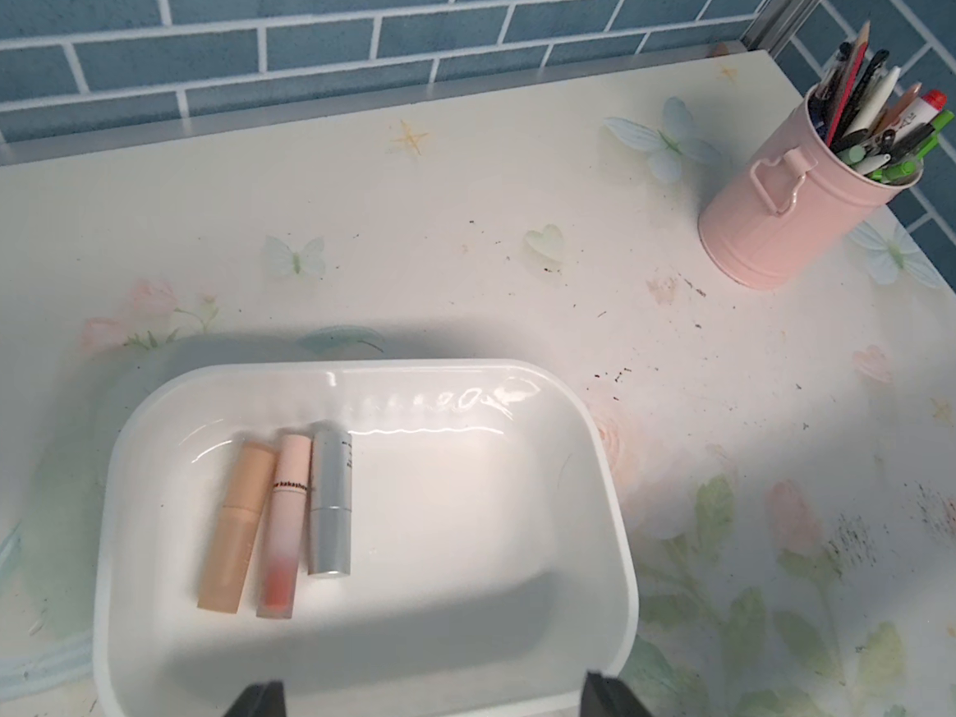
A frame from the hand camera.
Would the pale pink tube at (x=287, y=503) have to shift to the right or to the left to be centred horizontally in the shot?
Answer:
right
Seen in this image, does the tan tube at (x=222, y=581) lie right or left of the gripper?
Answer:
left
